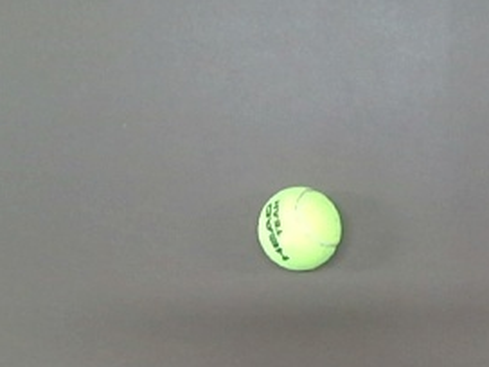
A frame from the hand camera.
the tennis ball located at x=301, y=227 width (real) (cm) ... 6.5
